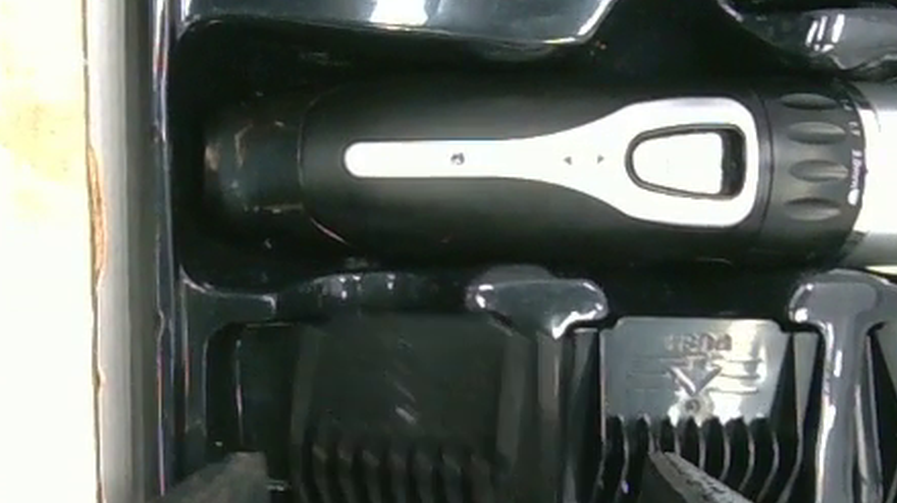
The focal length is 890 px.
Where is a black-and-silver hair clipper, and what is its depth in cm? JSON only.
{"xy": [887, 178], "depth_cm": 17.2}
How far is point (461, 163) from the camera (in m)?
0.158
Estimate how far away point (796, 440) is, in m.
0.169
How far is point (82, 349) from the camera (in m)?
0.195
